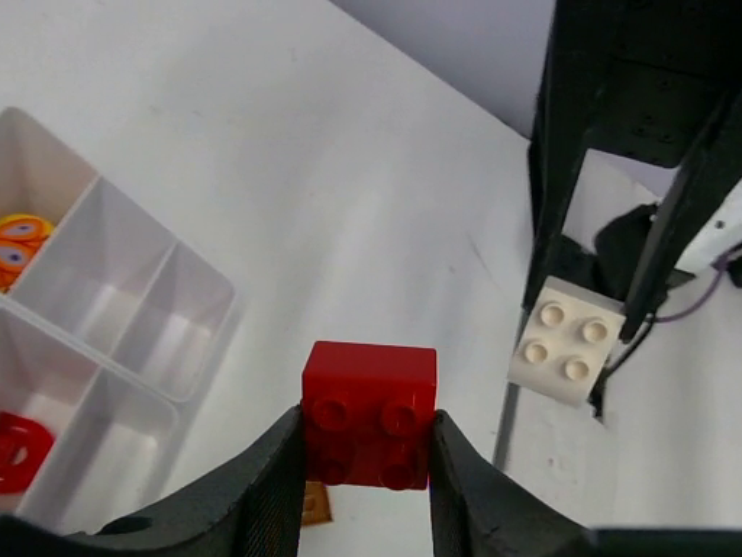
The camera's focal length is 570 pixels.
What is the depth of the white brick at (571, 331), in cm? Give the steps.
Actual size ≈ 4.3 cm
Edges: (545, 395), (589, 291)
Apparent size = √((589 - 545)² + (395 - 291)²) = 113 px
Distance = focal length · actual size / apparent size = 570 · 4.3 / 113 = 21.7 cm
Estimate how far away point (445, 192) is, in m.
0.623
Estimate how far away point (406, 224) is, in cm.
57.6
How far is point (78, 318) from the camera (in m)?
0.389
